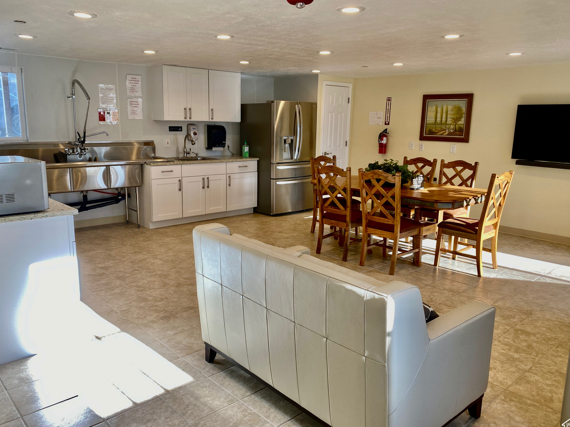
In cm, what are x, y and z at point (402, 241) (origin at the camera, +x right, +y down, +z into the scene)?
(143, 34, 533)

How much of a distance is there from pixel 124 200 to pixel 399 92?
437 cm

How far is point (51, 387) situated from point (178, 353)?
70 centimetres

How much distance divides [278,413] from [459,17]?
8.99ft

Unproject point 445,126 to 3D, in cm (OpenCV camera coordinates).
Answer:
(231, -125, 631)

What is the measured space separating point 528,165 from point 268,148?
11.5 feet

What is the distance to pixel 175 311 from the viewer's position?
131 inches

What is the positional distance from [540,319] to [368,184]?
1916 millimetres

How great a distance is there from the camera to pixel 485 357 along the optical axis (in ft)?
6.72

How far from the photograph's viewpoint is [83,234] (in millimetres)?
5430

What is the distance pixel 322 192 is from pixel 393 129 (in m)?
2.77

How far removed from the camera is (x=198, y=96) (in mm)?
6177

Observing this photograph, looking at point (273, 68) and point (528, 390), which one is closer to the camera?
point (528, 390)

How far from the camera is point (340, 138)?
293 inches

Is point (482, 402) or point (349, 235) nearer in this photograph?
point (482, 402)

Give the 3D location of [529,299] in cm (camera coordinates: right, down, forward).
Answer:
(206, 72, 371)

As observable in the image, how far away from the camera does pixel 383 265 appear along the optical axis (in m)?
4.52

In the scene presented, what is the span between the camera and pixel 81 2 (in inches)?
107

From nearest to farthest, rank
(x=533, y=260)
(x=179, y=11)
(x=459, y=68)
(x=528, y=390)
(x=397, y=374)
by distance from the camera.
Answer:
1. (x=397, y=374)
2. (x=528, y=390)
3. (x=179, y=11)
4. (x=533, y=260)
5. (x=459, y=68)

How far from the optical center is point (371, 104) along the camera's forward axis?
719 cm

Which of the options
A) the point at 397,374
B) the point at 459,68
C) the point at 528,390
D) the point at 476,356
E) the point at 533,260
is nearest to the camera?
the point at 397,374

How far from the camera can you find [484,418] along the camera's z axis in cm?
217
